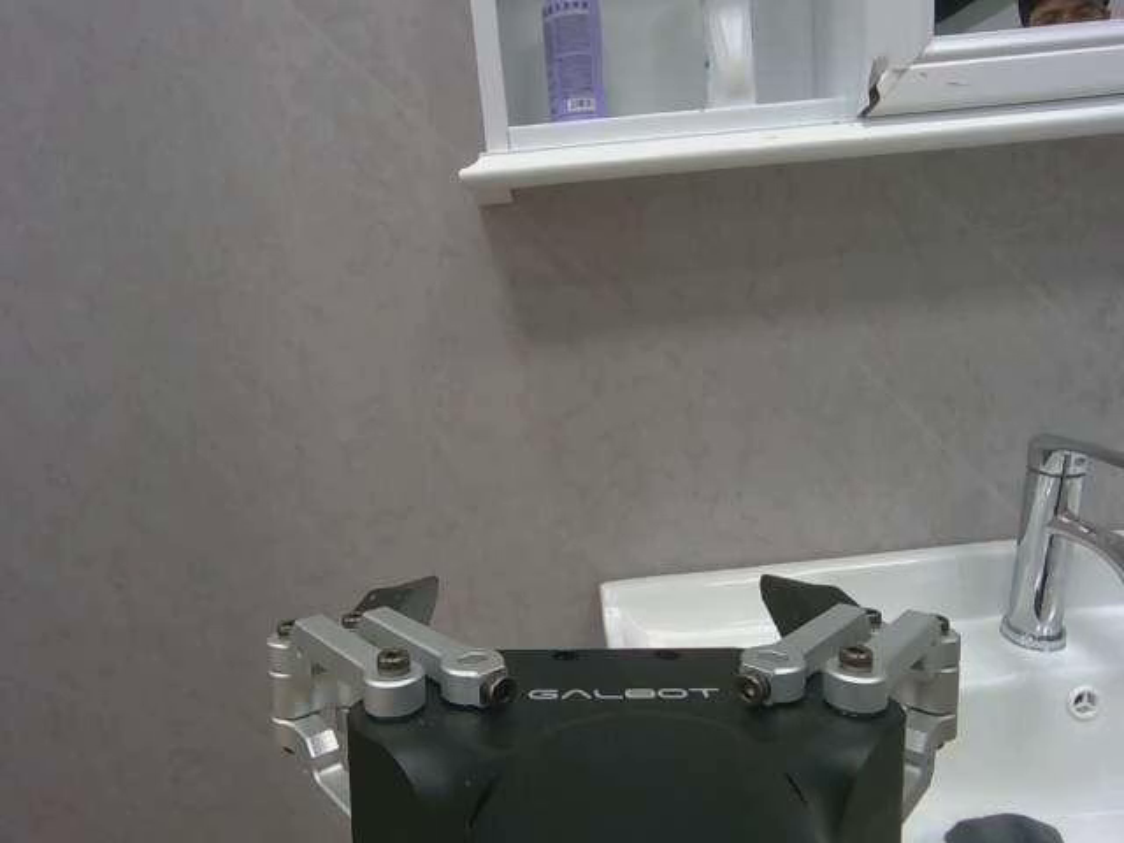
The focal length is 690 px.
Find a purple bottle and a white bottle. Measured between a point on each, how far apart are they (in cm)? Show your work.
Purple bottle: pixel (580, 25), depth ≈ 51.0 cm
White bottle: pixel (731, 74), depth ≈ 51.6 cm
Gap in the image plane ≈ 11.8 cm
Depth gap = 51.6 − 51.0 = 0.6 cm
Total distance = √(gap in the image plane² + depth gap²) = √(11.8² + 0.6²) = 11.8 cm
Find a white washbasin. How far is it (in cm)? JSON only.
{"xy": [1024, 756], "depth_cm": 58.5}
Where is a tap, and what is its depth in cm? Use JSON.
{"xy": [1059, 461], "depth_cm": 57.6}
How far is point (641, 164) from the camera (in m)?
0.49
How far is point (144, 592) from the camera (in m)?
0.68
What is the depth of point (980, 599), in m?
0.67
